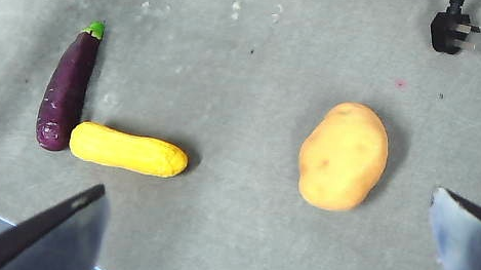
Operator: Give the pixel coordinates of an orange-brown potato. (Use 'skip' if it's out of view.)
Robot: x=345, y=155
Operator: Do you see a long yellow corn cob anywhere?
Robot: yes
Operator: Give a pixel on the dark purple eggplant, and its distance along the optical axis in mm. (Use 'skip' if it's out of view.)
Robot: x=67, y=89, 512 millimeters
